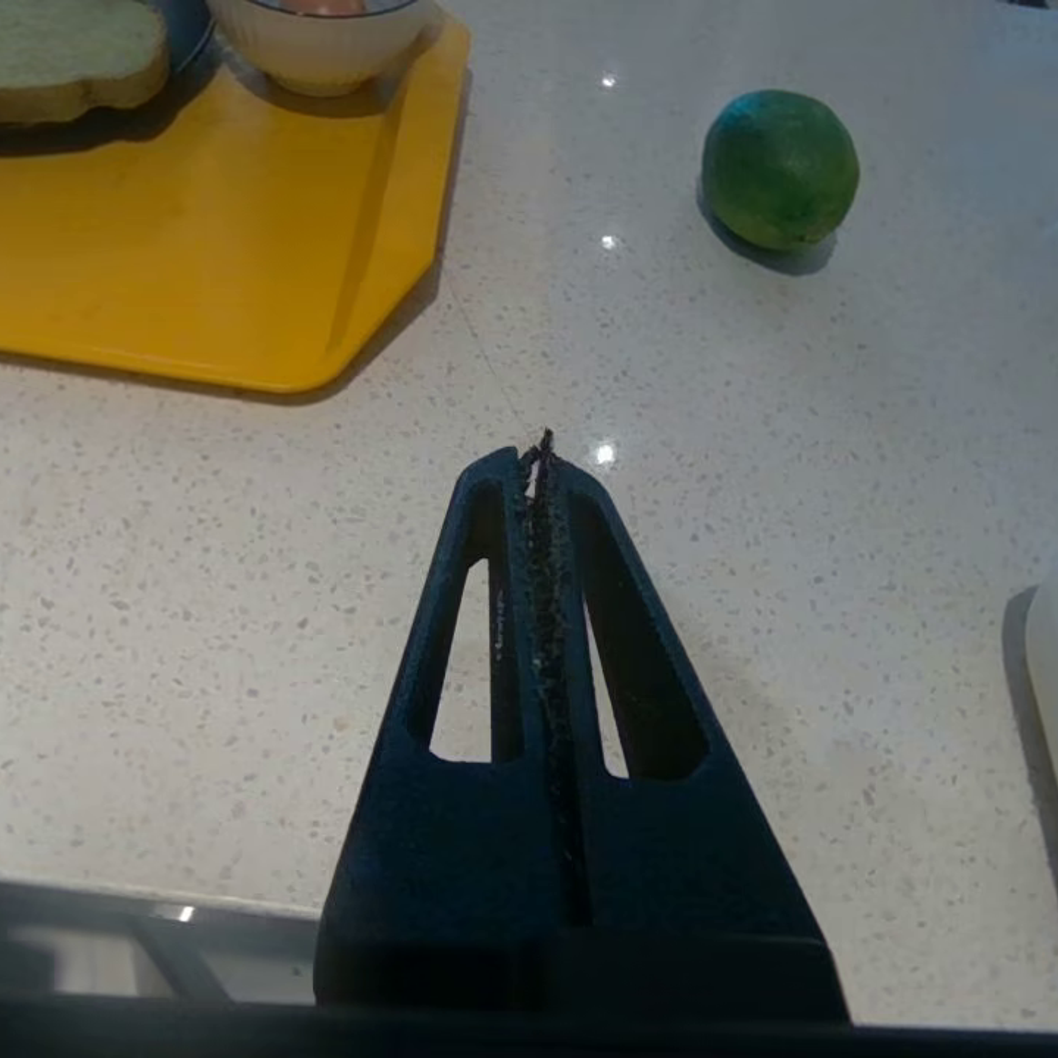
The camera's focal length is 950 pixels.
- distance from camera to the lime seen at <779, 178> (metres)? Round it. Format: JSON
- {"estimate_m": 0.41}
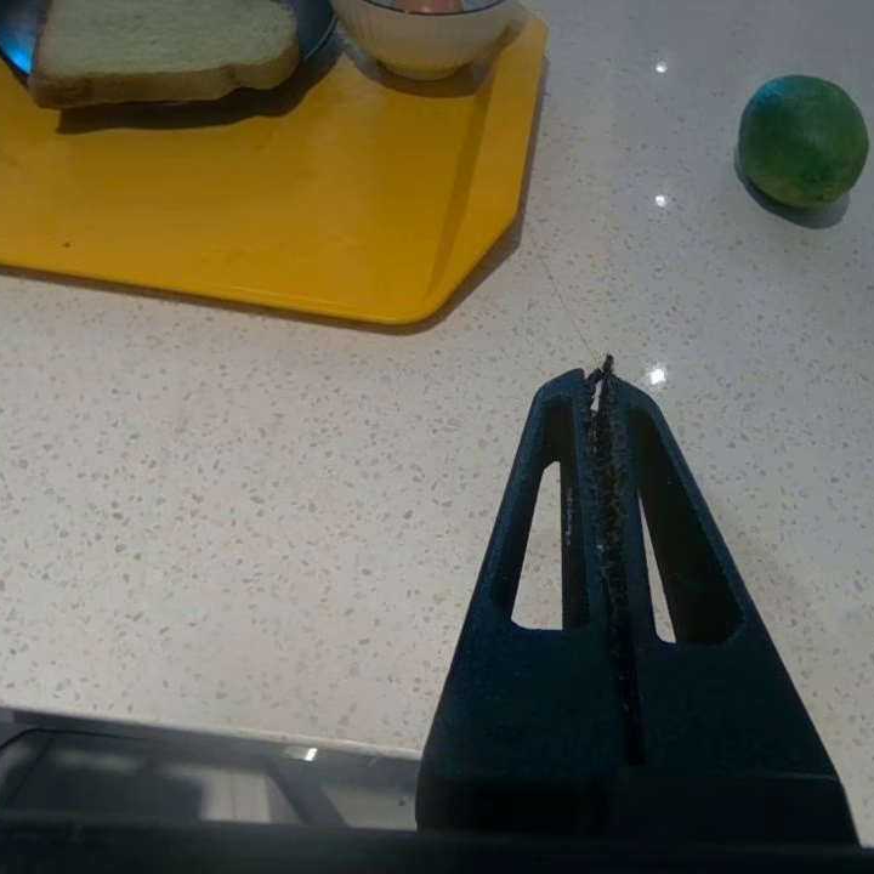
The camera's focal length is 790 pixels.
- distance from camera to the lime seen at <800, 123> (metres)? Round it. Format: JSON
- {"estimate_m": 0.41}
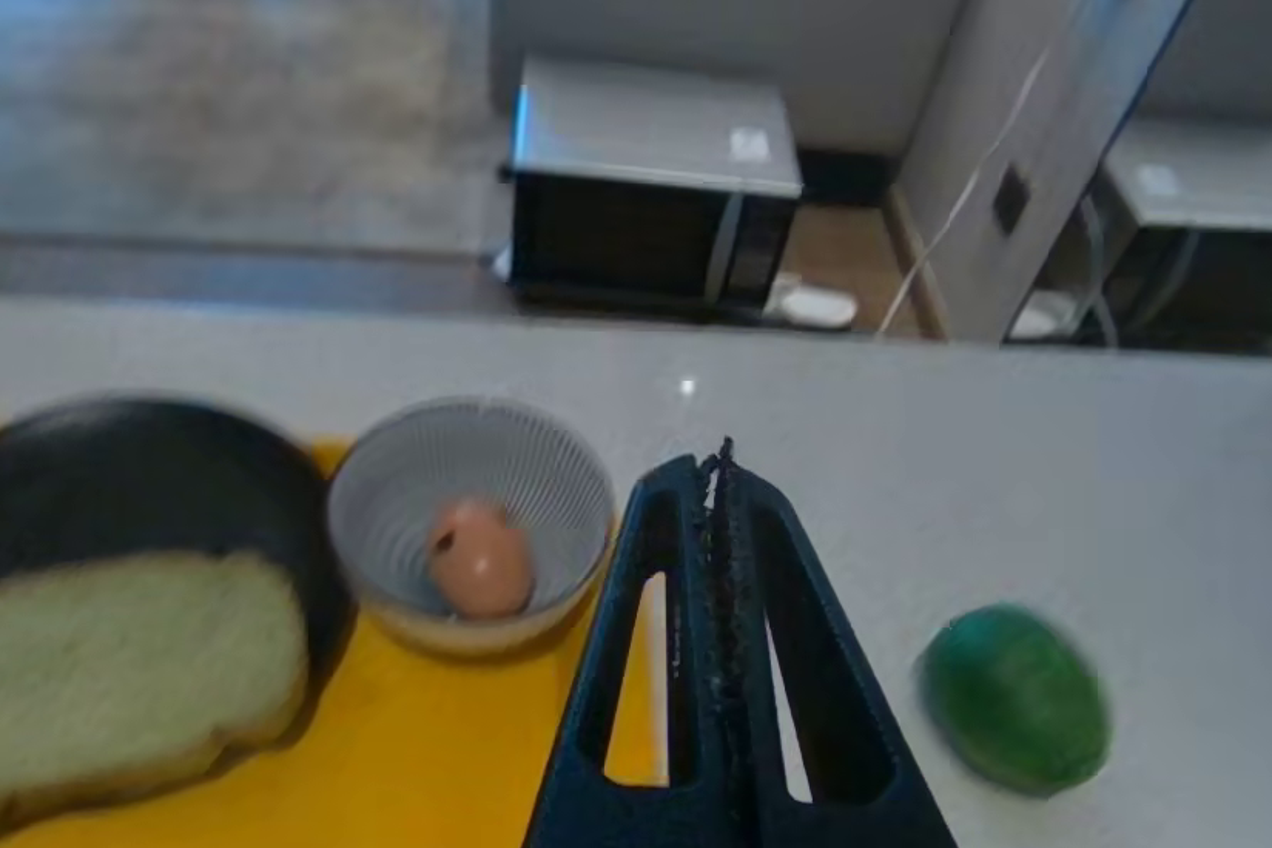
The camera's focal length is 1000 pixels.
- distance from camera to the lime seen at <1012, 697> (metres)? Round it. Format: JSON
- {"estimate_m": 0.39}
